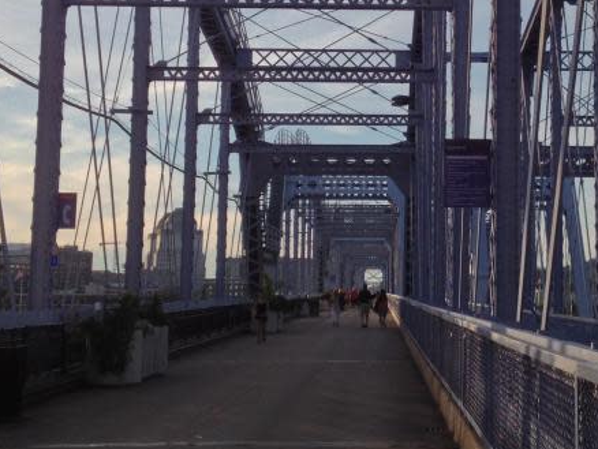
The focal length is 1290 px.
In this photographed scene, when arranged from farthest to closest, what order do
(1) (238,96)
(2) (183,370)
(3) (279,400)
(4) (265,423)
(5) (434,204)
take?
(1) (238,96) > (5) (434,204) > (2) (183,370) > (3) (279,400) > (4) (265,423)

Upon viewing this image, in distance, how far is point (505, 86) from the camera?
54.8 ft

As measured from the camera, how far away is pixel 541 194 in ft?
134

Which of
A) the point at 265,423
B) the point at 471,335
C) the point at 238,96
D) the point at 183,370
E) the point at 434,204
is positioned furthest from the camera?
the point at 238,96

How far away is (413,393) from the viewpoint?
19.6 meters

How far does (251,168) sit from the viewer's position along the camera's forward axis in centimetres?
6601

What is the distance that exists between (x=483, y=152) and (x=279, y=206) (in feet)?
169

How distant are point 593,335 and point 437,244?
955 cm

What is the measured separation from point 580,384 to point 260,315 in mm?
31665

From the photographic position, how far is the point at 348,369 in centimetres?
2538

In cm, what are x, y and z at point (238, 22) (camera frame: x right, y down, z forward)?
(-238, -790, 5028)

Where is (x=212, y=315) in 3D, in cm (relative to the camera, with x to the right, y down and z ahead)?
(-240, 255, 3672)

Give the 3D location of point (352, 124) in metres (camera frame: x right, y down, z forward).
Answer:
(2.00, -3.70, 47.72)

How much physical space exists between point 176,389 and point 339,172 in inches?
1842

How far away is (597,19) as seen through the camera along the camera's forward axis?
2066 cm

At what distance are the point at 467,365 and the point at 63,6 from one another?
15722 mm

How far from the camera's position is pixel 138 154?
33055mm

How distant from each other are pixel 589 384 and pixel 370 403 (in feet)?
40.9

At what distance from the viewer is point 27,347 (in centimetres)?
1877

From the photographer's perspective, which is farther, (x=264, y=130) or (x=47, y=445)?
(x=264, y=130)

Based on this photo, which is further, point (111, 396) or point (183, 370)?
point (183, 370)

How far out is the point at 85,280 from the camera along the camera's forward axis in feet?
242

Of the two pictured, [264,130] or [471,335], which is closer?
[471,335]
